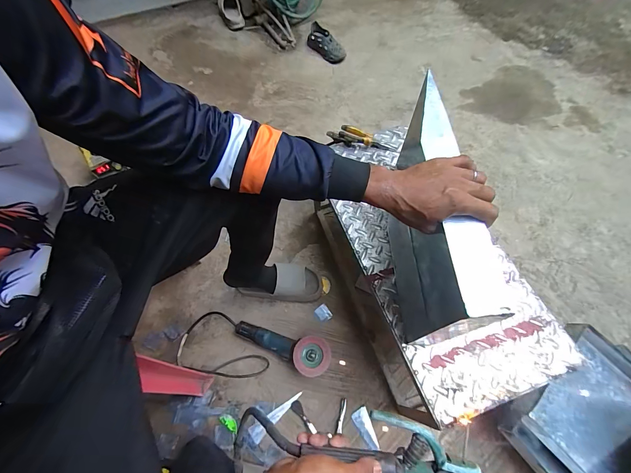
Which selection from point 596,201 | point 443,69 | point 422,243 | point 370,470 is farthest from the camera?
point 443,69

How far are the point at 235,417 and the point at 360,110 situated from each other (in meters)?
1.31

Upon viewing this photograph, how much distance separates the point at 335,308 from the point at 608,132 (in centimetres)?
136.4

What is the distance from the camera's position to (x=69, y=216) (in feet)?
1.29

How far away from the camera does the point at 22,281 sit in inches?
10.17

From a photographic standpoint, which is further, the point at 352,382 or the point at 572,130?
the point at 572,130

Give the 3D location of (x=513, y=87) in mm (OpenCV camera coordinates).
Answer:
(953, -718, 1328)

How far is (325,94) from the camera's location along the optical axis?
53.98 inches

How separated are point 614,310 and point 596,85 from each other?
1152 millimetres

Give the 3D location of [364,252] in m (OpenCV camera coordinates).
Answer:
(0.110, 0.036, 0.624)

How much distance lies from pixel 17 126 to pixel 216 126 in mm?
175

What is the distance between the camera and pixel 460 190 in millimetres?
329

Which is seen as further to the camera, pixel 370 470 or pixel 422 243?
pixel 422 243

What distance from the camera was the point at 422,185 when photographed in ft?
1.12

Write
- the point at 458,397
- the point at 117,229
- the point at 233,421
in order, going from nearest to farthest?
1. the point at 117,229
2. the point at 458,397
3. the point at 233,421

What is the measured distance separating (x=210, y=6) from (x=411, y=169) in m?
1.95

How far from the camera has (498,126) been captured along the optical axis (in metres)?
1.21

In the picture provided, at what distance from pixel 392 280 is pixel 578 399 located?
51.1 centimetres

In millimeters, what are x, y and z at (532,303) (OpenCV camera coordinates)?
(430, 133, 547)

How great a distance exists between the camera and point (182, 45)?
1545 millimetres

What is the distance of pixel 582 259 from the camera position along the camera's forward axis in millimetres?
910

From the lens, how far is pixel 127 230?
43.9cm

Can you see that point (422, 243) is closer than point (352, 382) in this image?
Yes
